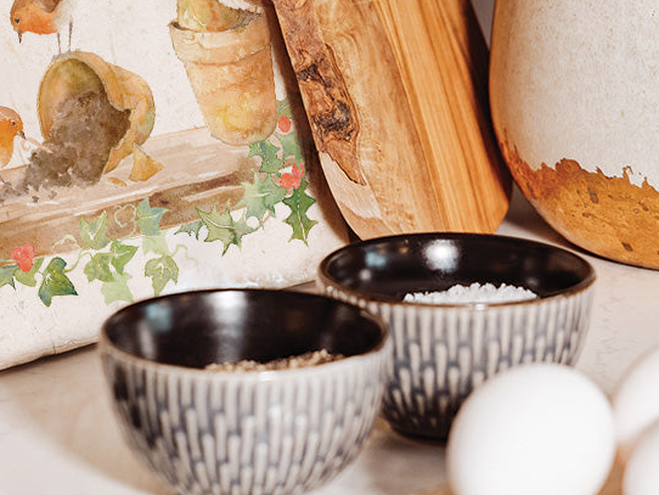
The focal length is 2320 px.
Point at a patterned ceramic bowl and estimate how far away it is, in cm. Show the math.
Position in the image: (238, 401)
Endpoints: (110, 384), (382, 397)
Span in pixels = sqrt((382 - 110)^2 + (397 - 384)^2) = 272 px
True span ≈ 8.7 cm
Distance from the camera = focal length * true span / span in pixels = 2320 * 8.7 / 272 = 74.2 cm
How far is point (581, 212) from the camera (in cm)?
100.8
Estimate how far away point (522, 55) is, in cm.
101.8
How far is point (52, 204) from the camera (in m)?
0.904
